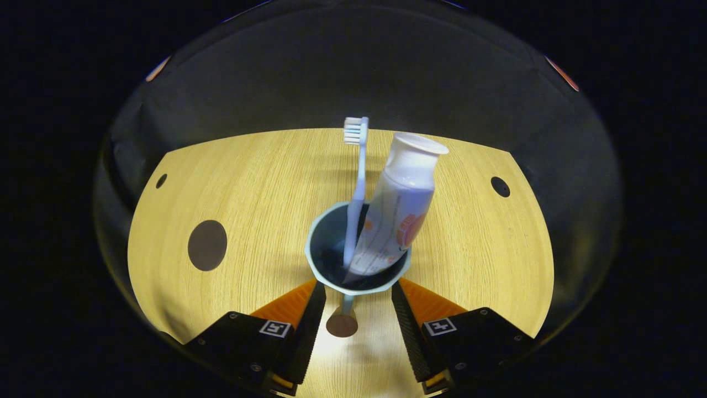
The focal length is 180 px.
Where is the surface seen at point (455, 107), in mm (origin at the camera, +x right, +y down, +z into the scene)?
(186, -203, 243)

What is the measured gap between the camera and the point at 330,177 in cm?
27.8

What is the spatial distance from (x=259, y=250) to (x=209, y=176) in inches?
9.25

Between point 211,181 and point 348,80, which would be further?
point 211,181

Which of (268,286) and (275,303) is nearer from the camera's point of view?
(275,303)

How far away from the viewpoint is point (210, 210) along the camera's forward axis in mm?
232

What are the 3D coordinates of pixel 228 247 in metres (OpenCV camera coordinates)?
(-0.181, 0.071, 0.202)

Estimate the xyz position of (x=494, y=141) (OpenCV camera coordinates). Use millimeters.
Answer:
(346, -175, 311)

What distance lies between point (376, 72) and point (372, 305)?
0.362m

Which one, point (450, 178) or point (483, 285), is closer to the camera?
point (483, 285)

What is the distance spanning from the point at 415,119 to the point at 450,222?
230 mm

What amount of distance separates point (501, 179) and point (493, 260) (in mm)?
220

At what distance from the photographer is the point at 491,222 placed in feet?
0.782

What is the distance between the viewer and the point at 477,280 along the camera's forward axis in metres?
0.186

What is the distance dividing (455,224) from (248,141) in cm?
45.6

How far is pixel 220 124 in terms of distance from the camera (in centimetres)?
29.0

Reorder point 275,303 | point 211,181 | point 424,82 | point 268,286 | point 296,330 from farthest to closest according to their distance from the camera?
1. point 211,181
2. point 424,82
3. point 268,286
4. point 275,303
5. point 296,330

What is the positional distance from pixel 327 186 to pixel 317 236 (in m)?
0.146

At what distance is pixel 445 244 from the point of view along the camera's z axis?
219 mm

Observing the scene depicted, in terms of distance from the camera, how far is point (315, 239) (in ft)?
0.441

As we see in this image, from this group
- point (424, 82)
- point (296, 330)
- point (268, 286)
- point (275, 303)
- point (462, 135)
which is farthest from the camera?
point (462, 135)

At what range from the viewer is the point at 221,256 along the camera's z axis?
19.2 centimetres

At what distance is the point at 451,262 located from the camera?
0.669ft
